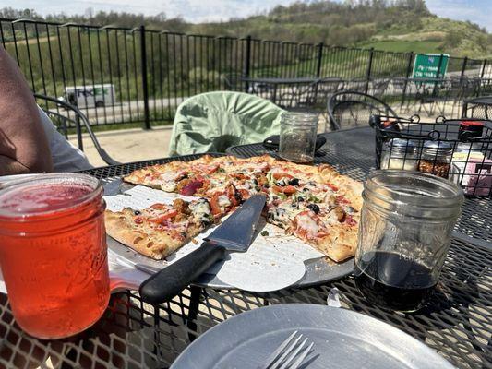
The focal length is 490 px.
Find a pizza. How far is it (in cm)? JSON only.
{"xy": [231, 186], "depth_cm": 69.8}
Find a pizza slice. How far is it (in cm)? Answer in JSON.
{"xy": [160, 226], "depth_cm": 59.8}
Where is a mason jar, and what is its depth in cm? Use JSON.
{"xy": [403, 236], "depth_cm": 48.0}
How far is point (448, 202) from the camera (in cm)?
44.3
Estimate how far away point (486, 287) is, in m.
0.505
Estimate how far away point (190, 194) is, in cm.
71.0
